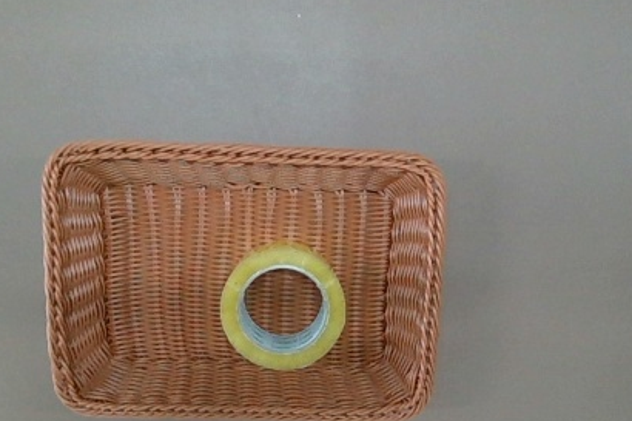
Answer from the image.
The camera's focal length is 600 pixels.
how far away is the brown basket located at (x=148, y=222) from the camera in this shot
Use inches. 22.2 inches
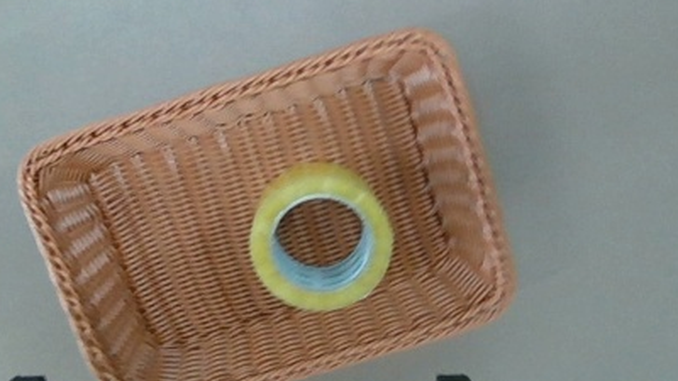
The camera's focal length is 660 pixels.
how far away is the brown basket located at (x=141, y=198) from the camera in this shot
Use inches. 21.8 inches
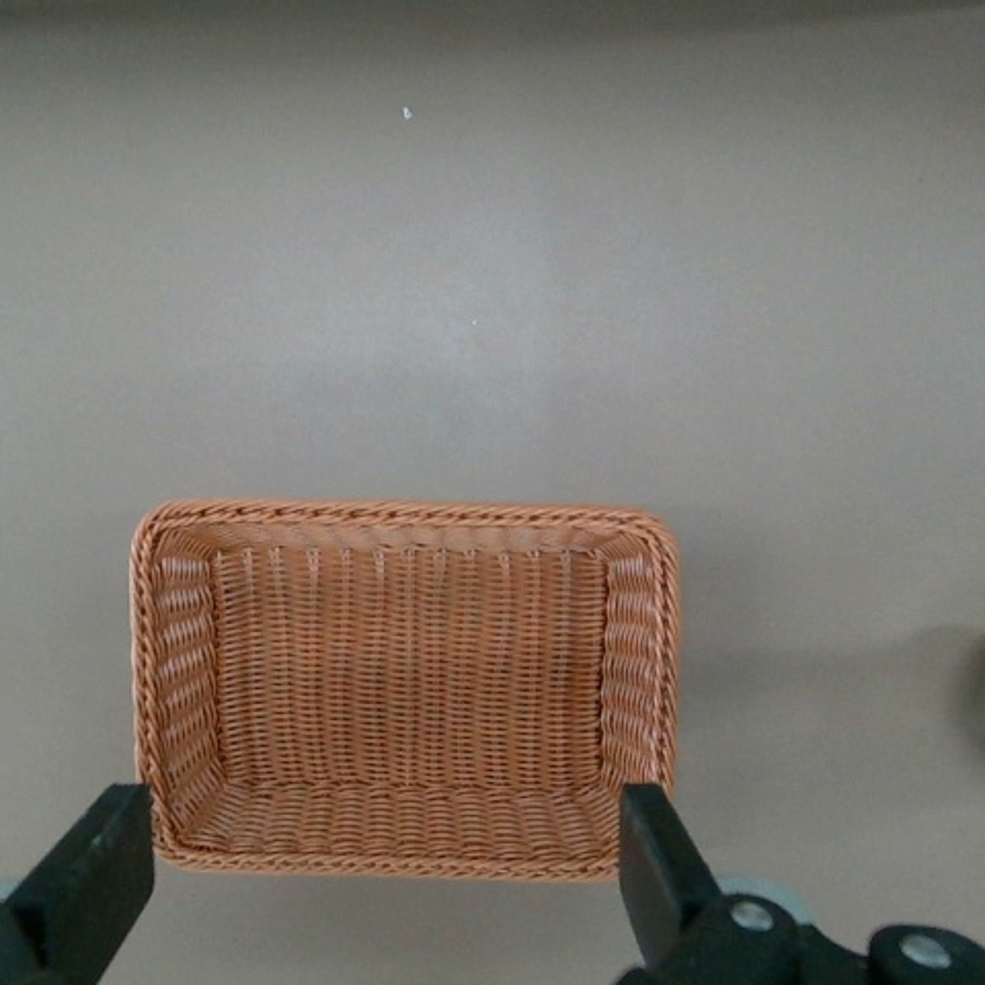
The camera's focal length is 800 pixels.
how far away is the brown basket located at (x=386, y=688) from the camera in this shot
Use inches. 22.0 inches
